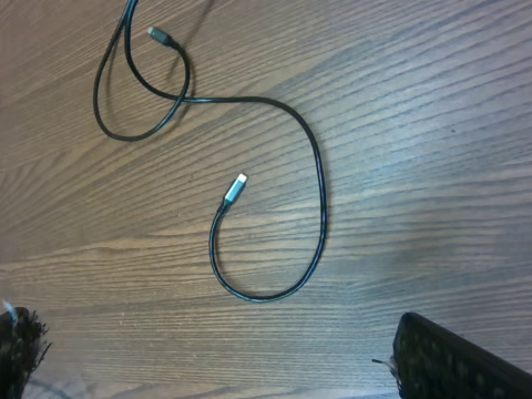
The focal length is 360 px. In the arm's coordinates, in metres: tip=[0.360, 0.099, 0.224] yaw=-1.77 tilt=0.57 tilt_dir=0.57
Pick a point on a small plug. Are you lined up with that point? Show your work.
Small plug: pixel (156, 33)
Going straight down, the gripper lands at: (336, 231)
Error right in the image ≈ -0.178 m
Error up in the image ≈ 0.196 m
Image right, in the arm's axes = (cos(yaw), sin(yaw)) = (cos(-1.77), sin(-1.77)) = (-0.198, -0.980)
Image up, in the arm's axes = (-sin(yaw), cos(yaw)) = (0.980, -0.198)
Move = error right × image right + error up × image up = -0.178 × (-0.198, -0.980) + 0.196 × (0.980, -0.198) = (0.227, 0.136) m
New position = tip + move = (0.360, 0.099) + (0.227, 0.136) = (0.587, 0.235) m
Distance to move = √(0.227² + 0.136²) = 0.265 m
Lined up (within 0.02 m)? 0.265 ≥ 0.02, so no
